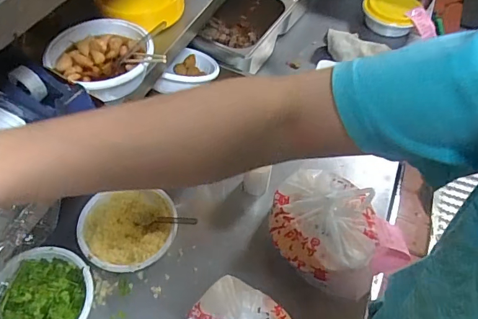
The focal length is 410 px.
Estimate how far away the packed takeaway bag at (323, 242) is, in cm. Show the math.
Endpoints: (323, 170), (323, 290)
Physical size ≈ 20.3 cm
Size in pixels = 290 - 170 = 120 px
Depth = focal length · physical size / size in pixels = 410 · 20.3 / 120 = 69.4 cm
